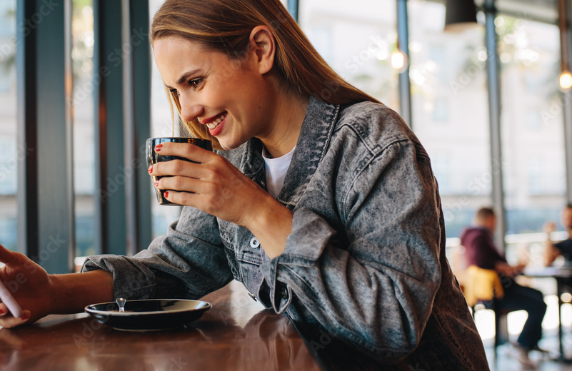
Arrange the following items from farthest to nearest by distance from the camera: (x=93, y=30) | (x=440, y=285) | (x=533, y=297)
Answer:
(x=533, y=297), (x=93, y=30), (x=440, y=285)

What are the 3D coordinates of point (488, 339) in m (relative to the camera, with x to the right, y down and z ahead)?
(2.01, 1.53, 5.26)

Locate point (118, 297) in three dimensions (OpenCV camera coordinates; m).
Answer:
(-0.34, 0.23, 1.09)

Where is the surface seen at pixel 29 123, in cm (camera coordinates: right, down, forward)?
(-130, -32, 273)

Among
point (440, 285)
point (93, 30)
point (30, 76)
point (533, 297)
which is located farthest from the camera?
point (533, 297)

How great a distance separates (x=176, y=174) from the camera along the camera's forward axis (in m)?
0.85

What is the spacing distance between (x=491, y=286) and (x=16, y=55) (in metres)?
3.99

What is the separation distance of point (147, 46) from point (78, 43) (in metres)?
0.44

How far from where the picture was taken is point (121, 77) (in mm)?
3382

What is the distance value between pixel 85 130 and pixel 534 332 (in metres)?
4.03

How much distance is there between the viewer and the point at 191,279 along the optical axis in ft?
3.90

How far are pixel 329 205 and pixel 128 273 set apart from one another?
46 cm

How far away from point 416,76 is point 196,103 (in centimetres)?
466

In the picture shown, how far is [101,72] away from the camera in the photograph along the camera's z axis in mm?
3303

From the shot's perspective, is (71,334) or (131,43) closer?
(71,334)

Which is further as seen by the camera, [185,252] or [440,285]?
[185,252]

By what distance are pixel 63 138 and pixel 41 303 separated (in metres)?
2.05

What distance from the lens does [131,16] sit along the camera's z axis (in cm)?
349

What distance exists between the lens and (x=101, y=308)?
0.90 m

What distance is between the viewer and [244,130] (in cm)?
107

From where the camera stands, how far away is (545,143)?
6.21 meters

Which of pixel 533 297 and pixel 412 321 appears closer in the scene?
pixel 412 321

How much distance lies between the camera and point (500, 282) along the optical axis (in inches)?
188
